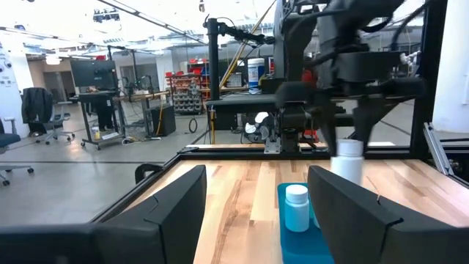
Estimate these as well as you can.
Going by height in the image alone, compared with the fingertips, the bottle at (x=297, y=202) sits lower.
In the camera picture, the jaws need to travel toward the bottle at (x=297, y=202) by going down.
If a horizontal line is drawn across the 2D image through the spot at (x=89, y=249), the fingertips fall above it.
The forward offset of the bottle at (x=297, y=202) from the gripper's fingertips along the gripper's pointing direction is 8.7 in.
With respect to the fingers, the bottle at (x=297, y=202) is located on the right.
